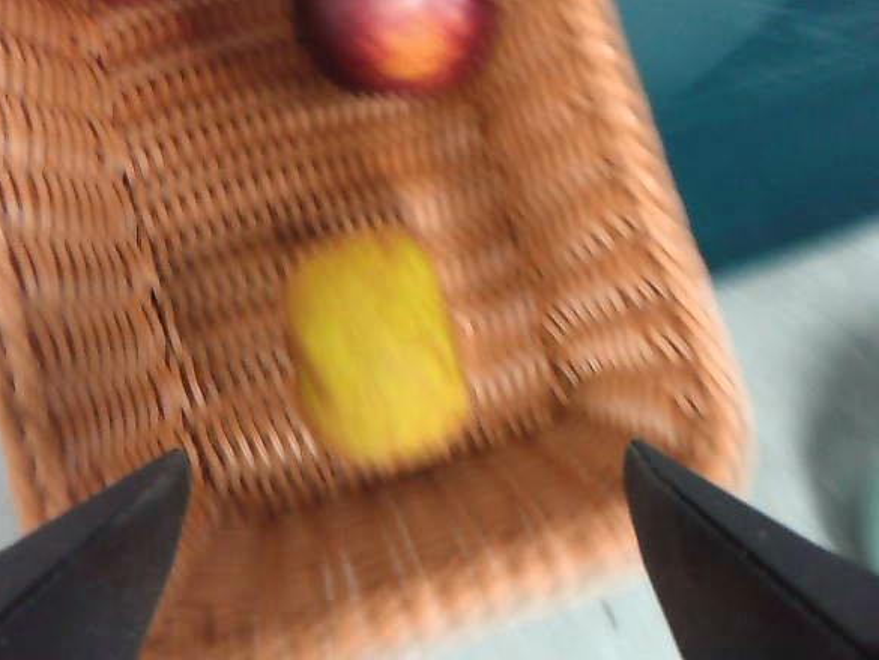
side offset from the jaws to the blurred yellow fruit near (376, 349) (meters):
0.010 to the left
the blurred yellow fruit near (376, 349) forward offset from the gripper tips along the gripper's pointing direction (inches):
2.7
